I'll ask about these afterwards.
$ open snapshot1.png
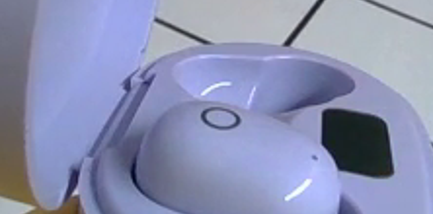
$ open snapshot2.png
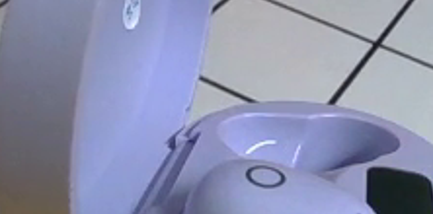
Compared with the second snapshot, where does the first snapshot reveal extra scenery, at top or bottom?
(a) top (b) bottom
b
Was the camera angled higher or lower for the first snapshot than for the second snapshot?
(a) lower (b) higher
a
